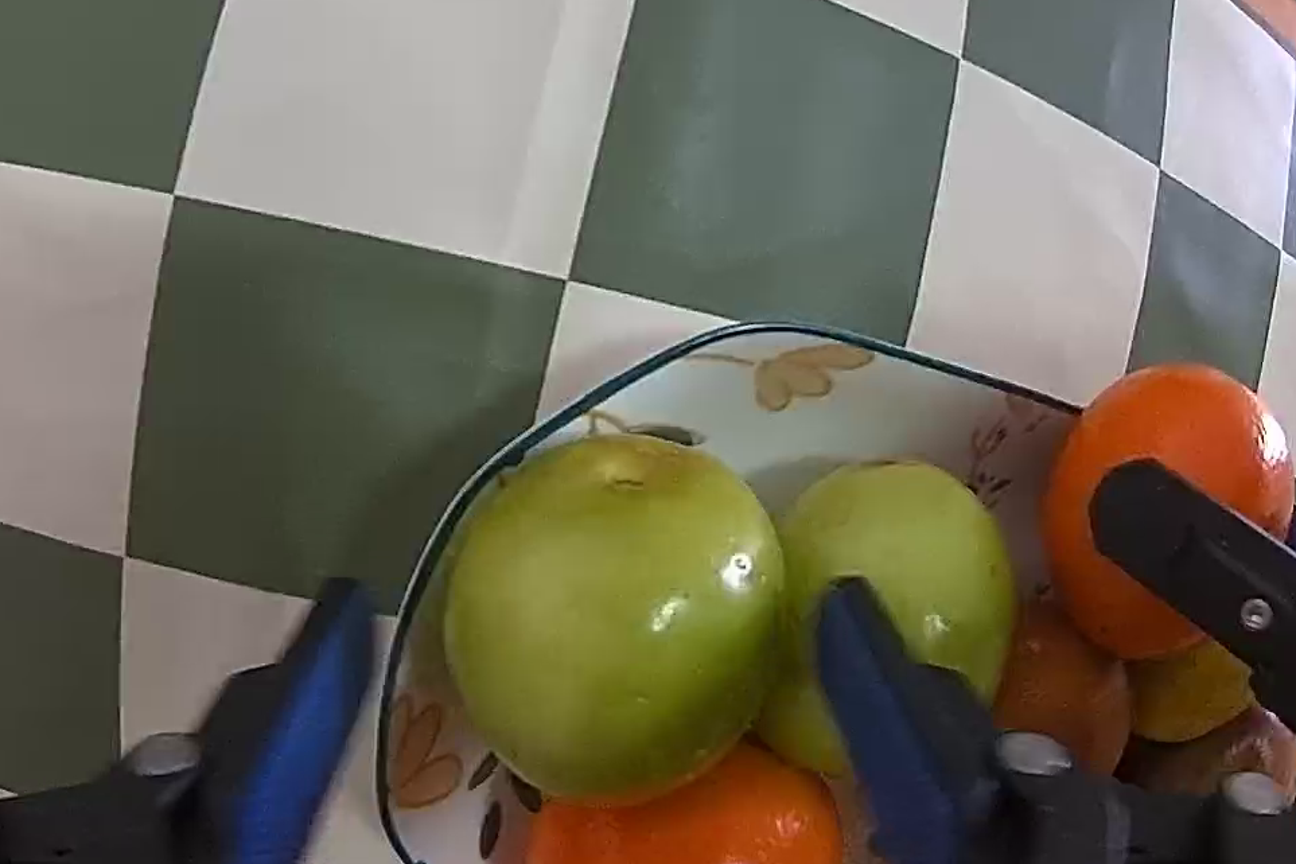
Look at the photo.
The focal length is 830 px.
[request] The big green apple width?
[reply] 4.9 cm.
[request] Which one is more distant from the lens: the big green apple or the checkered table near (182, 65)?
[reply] The checkered table.
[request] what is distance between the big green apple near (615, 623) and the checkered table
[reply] 12.8 cm.
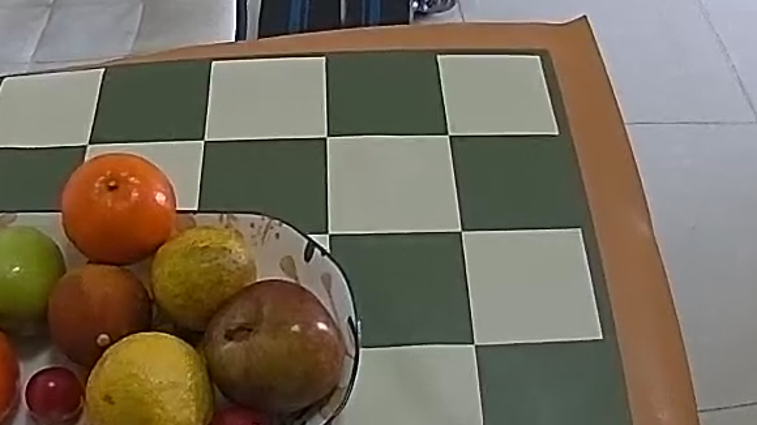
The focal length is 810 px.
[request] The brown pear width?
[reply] 6.3 cm.
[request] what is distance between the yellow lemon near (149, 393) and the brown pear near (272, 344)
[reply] 6.0 cm.
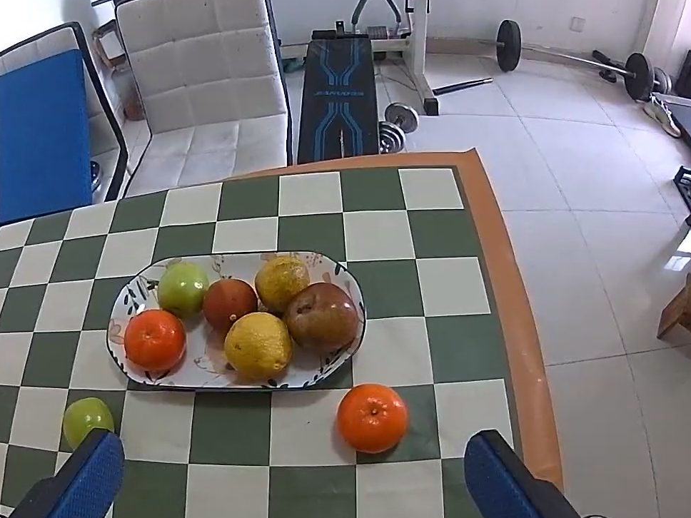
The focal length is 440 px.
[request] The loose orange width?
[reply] 6.3 cm.
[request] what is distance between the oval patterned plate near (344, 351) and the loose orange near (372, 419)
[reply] 8.1 cm.
